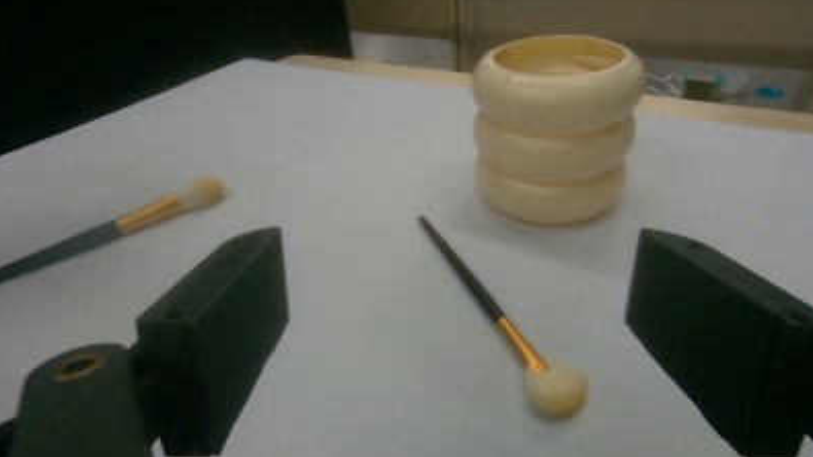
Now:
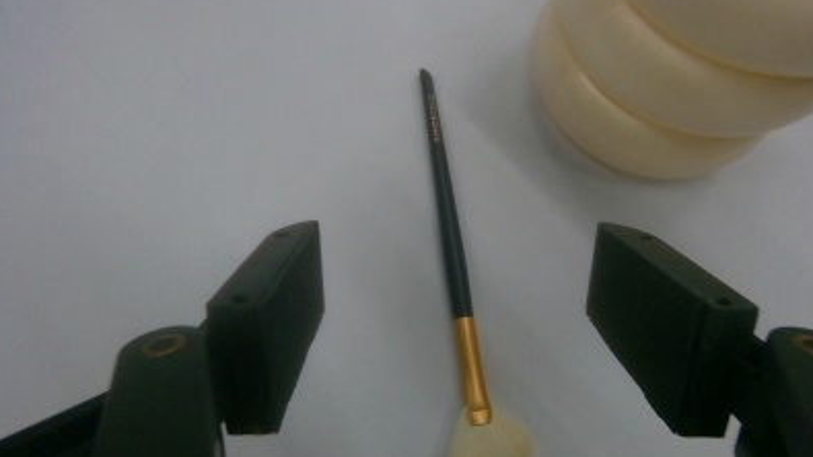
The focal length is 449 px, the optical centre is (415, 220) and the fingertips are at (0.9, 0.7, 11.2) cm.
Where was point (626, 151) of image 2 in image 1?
[557, 206]
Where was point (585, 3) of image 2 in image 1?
[491, 141]
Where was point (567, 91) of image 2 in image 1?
[505, 192]
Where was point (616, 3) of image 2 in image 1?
[505, 133]
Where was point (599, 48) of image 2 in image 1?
[509, 156]
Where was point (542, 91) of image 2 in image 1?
[492, 202]
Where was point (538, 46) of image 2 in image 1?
[480, 180]
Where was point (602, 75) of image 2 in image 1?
[520, 171]
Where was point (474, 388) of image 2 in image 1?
[526, 353]
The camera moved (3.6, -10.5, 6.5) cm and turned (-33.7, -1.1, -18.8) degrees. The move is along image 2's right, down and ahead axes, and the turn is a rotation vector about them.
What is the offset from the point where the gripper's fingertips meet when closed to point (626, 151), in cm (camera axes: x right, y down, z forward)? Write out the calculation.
In image 1: (557, 206)
Lens distortion: small
Corrected for the turn = (557, 206) rotated by (33.7, 1.1, 18.8) degrees = (639, -30)
Parallax in y = -30 - 151 = -181 px
Pixels from centre = -30 - 220 = -250 px
Depth = (focal length * move down - pixels from centre * move ahead) / parallax = (449 * (-10.5) - (-250) * 6.5) / (-181) = (-4714.5 - (-1625)) / (-181) = -3089.5 / (-181) = 17.1 cm
Right of the camera = (x - centre x) * depth / focal length = (626 - 415) * 17.1 / 449 = 8.0 cm
Down from the camera = (y - centre y) * depth / focal length = (151 - 220) * 17.1 / 449 = -2.6 cm
Offset = (right, down, depth) - fingertips = (8.0, -2.6, 17.1) - (0.9, 0.7, 11.2) = (7.1, -3.3, 5.9) cm
Is that point where the fingertips would close? no
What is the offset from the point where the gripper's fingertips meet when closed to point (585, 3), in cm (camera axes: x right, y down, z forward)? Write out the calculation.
In image 1: (491, 141)
Lens distortion: small
Corrected for the turn = (491, 141) rotated by (33.7, 1.1, 18.8) degrees = (609, -155)
Parallax in y = -155 - 3 = -158 px
Pixels from centre = -155 - 220 = -375 px
Depth = (focal length * move down - pixels from centre * move ahead) / parallax = (449 * (-10.5) - (-375) * 6.5) / (-158) = (-4714.5 - (-2437.5)) / (-158) = -2277 / (-158) = 14.4 cm
Right of the camera = (x - centre x) * depth / focal length = (585 - 415) * 14.4 / 449 = 5.5 cm
Down from the camera = (y - centre y) * depth / focal length = (3 - 220) * 14.4 / 449 = -7.0 cm
Offset = (right, down, depth) - fingertips = (5.5, -7.0, 14.4) - (0.9, 0.7, 11.2) = (4.6, -7.7, 3.2) cm
Is that point where the fingertips would close? no
